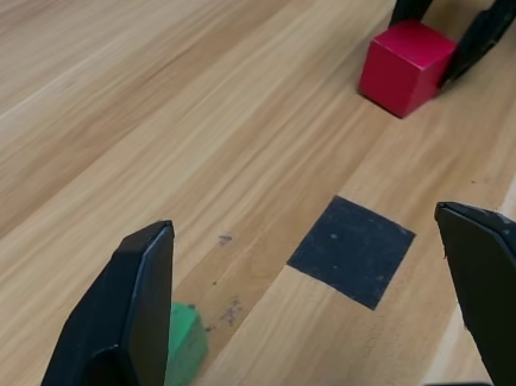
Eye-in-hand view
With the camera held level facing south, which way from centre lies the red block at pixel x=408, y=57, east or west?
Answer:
West.
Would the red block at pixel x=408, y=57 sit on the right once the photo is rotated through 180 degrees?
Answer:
No.
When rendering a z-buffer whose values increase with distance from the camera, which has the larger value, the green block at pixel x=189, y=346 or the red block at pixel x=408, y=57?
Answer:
The red block.
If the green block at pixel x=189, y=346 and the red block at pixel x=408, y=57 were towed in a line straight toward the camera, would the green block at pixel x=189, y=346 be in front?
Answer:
Yes.
